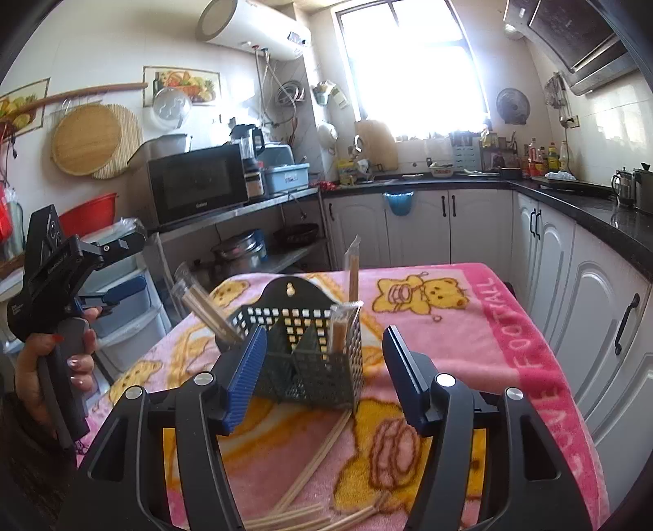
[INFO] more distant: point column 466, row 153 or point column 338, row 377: point column 466, row 153
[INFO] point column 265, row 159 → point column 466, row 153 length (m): 1.48
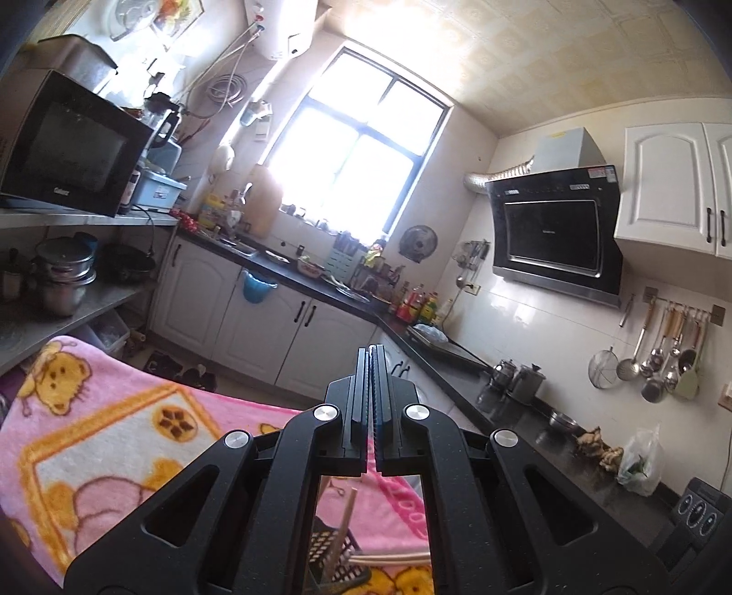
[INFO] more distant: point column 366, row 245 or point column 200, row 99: point column 366, row 245
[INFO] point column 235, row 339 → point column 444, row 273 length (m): 1.63
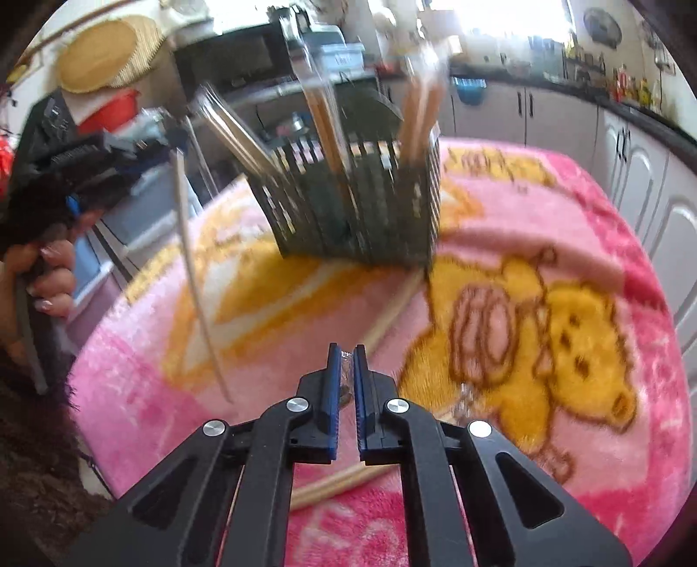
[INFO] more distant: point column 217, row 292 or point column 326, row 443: point column 217, row 292
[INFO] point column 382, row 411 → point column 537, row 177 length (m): 0.47
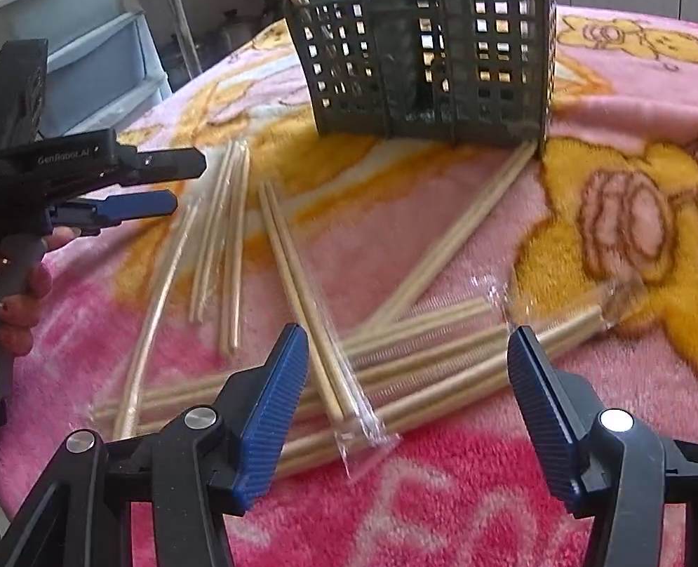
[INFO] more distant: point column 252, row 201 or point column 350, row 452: point column 252, row 201
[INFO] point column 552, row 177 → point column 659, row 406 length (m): 0.15
